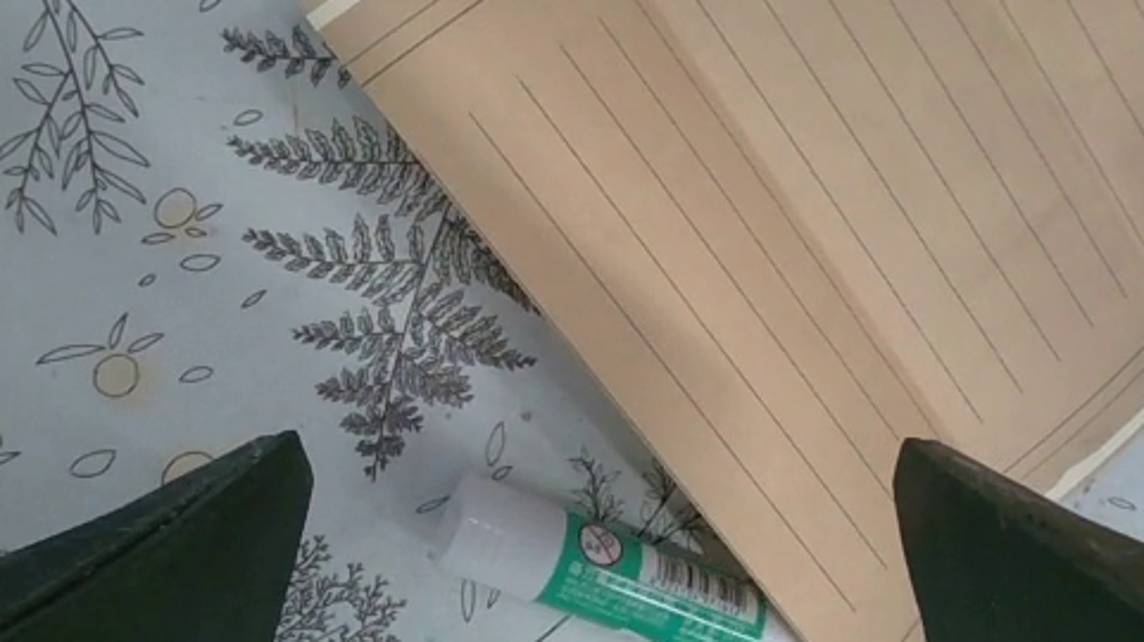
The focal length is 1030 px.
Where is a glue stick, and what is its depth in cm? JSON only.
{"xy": [626, 583], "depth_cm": 21.1}
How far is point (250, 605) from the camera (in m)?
0.127
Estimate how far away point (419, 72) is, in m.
0.185
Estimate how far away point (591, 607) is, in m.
0.211
